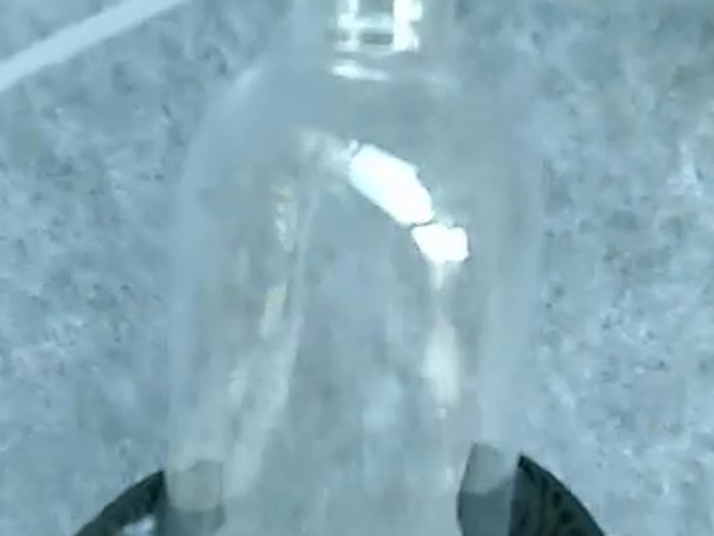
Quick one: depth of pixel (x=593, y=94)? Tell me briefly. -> Estimated at 13.4 cm.
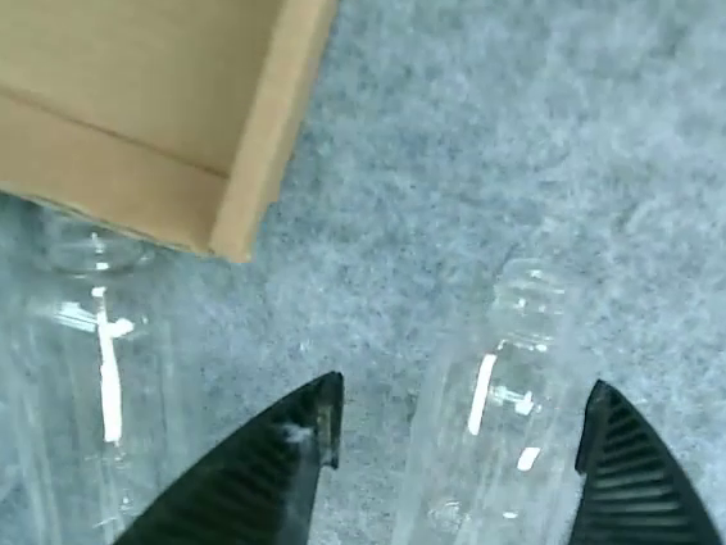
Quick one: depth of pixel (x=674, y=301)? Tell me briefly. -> Estimated at 14.4 cm.
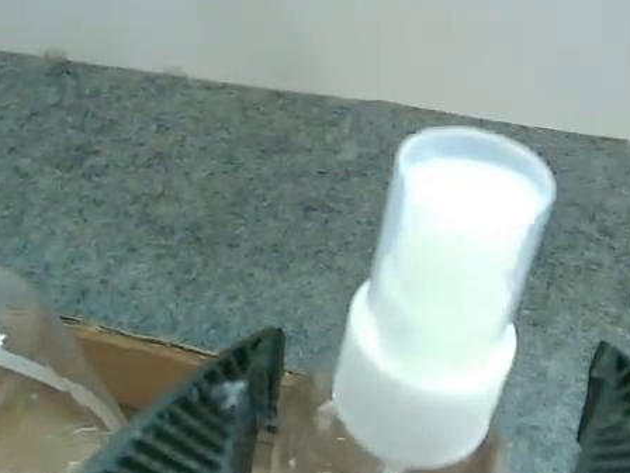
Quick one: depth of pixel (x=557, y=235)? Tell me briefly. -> Estimated at 24.4 cm.
